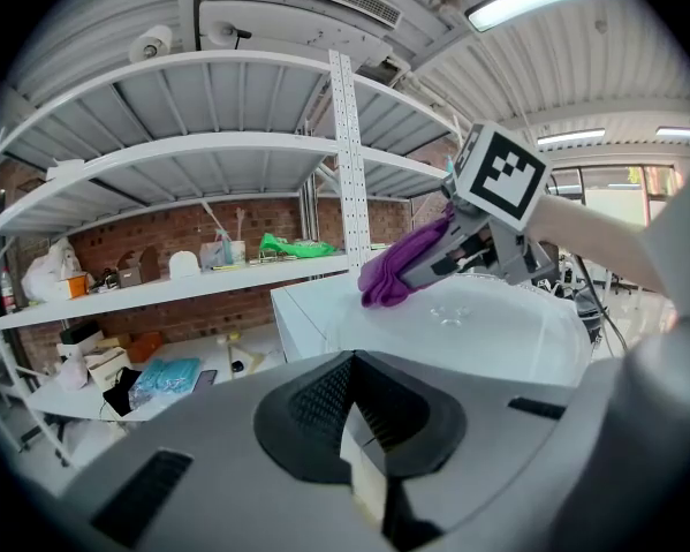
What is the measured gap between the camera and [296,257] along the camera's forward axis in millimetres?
623

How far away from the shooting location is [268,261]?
56.3cm

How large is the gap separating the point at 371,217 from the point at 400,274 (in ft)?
4.418

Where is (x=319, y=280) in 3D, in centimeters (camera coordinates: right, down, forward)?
(-6.1, 1.1, 41.3)

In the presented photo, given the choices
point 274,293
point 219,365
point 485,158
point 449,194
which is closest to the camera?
point 485,158

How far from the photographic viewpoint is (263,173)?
27.07 inches

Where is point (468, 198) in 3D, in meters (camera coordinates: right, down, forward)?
(0.095, -0.059, 0.109)

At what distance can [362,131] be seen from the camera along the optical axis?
1.020 m

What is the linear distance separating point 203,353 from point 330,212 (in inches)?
47.48

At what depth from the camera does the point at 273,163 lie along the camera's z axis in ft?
2.058

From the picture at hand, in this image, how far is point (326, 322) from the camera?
20.6 centimetres

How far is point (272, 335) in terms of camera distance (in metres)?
0.937

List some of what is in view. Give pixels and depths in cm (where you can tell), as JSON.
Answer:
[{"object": "plate", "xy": [512, 324]}, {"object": "cloth", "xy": [397, 265], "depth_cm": 20.4}]

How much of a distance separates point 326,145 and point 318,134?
0.774 meters

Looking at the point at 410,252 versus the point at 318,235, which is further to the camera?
the point at 318,235

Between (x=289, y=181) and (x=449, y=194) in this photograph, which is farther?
(x=289, y=181)

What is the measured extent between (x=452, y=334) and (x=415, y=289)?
3.07 inches

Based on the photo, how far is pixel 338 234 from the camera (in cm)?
131.8
